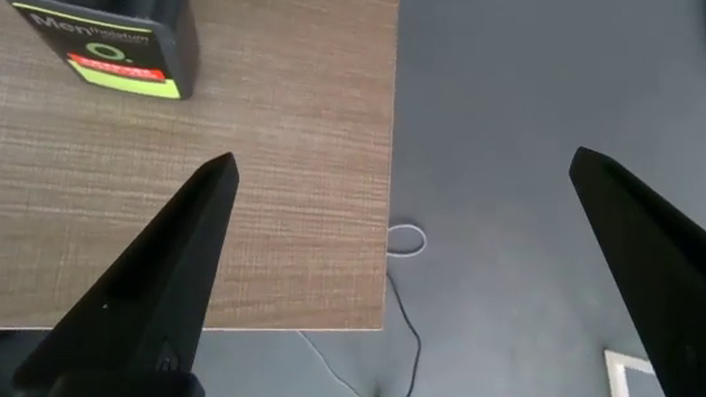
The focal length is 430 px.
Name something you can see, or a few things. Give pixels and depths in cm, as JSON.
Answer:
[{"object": "black bottle", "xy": [103, 18], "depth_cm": 18.5}]

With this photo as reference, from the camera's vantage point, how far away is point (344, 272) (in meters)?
0.295

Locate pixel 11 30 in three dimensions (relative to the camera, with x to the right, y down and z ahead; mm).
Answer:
(-199, -98, 252)

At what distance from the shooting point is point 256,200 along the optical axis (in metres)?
0.282

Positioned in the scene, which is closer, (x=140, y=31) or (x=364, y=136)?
(x=140, y=31)

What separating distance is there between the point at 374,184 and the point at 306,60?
0.100m

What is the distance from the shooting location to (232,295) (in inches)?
10.57

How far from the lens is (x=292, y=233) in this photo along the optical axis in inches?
11.28

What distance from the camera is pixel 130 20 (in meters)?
0.185

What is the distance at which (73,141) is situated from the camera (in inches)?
10.06

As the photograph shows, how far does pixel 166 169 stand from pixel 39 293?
3.72 inches

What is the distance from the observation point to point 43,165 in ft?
0.820

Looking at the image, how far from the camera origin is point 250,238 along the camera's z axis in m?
0.277

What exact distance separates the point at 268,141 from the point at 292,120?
0.072ft

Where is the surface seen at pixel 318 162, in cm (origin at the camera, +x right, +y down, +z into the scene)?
(-2.3, -2.5, 29.5)

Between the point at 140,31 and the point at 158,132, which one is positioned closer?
the point at 140,31

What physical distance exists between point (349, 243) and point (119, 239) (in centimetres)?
14.1
